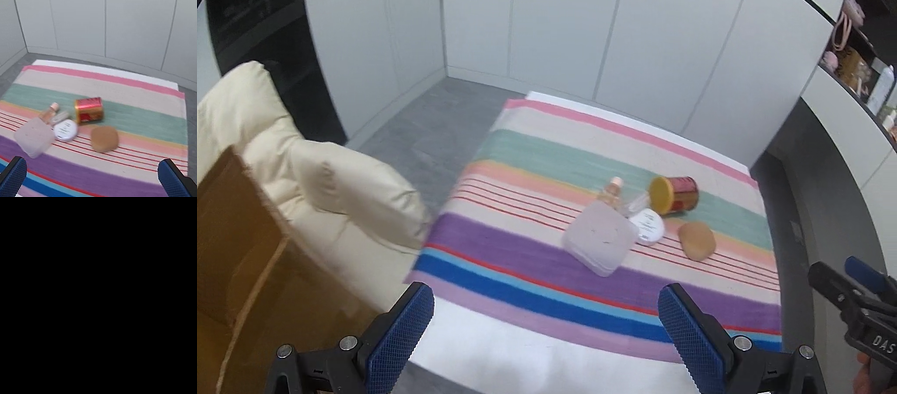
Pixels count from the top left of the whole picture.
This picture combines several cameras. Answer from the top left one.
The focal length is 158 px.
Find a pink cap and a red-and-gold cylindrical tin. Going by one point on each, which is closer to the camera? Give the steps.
Pink cap: pixel (54, 106), depth ≈ 39.9 cm
Red-and-gold cylindrical tin: pixel (89, 110), depth ≈ 35.4 cm
Comparison: 35.4 < 39.9
Answer: red-and-gold cylindrical tin
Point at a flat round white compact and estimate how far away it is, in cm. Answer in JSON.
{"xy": [65, 130], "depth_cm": 35.8}
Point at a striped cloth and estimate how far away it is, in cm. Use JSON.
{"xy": [116, 110], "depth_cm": 41.0}
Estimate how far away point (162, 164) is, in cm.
9.7
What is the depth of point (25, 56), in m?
1.511
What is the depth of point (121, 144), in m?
0.348
